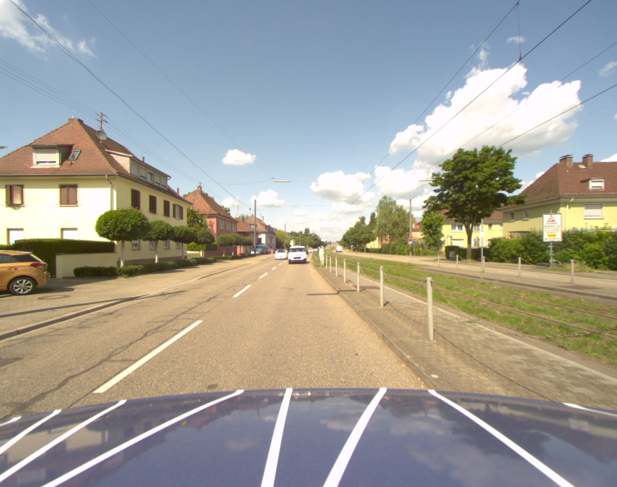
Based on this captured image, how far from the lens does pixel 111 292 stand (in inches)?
415

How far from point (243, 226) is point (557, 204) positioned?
53809 mm

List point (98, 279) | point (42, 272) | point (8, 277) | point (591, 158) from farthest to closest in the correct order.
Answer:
point (591, 158), point (98, 279), point (42, 272), point (8, 277)

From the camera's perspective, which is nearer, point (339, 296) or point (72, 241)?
point (339, 296)

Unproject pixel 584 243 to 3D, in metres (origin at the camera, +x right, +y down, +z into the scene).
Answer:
(19.84, 0.01, 21.60)

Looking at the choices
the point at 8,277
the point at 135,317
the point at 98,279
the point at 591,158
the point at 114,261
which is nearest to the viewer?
the point at 135,317

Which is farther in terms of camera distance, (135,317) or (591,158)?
(591,158)

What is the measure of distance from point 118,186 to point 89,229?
3.58m

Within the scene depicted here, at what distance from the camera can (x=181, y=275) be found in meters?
16.7

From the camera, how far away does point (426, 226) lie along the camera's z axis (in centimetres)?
5098

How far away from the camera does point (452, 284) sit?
13.4 meters

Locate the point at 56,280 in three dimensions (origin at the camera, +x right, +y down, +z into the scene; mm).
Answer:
(-13393, 1950, 13703)

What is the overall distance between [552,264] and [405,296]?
21.7m

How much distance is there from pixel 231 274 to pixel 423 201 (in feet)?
83.0

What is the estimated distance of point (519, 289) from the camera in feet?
38.6

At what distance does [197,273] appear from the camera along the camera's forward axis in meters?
18.0

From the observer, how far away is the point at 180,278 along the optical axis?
1530cm

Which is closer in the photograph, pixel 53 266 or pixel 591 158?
pixel 53 266

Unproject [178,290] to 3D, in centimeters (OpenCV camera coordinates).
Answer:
(-567, 203, 1152)

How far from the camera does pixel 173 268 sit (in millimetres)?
19616

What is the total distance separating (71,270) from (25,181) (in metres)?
9.56

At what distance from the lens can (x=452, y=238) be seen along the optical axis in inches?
1946

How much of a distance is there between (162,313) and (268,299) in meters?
3.23
